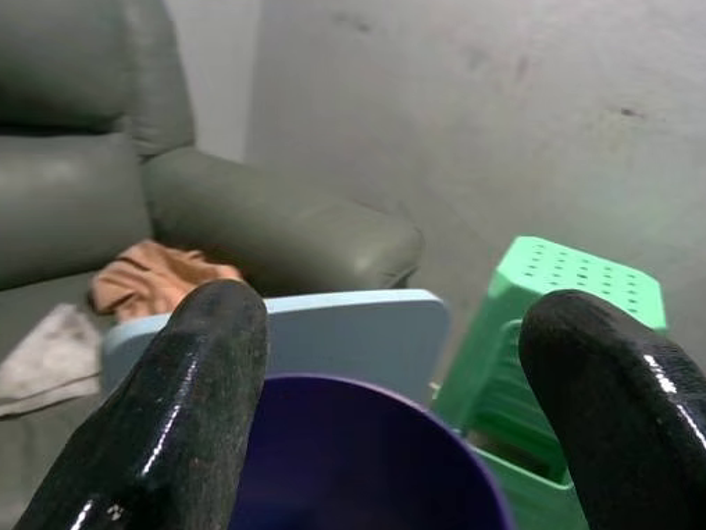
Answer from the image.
[request] Which is closer: the point at x=464, y=406, the point at x=79, y=444?
[reply] The point at x=79, y=444.
[request] The point at x=623, y=28 — depth (meters)?
[reply] 1.017m.
[request] Depth estimate for the point at x=293, y=242, please. Answer in meters.
[reply] 0.956m.
[request] Where along the depth axis is the point at x=307, y=205, counting from the camera (meters)?
[reply] 1.020m.
[request] How far is the point at x=681, y=288 from me, looking through this camera (meters)?
[reply] 1.038m.
[request] Distance of the point at x=588, y=70 from the lens (meters)?
[reply] 1.068m.
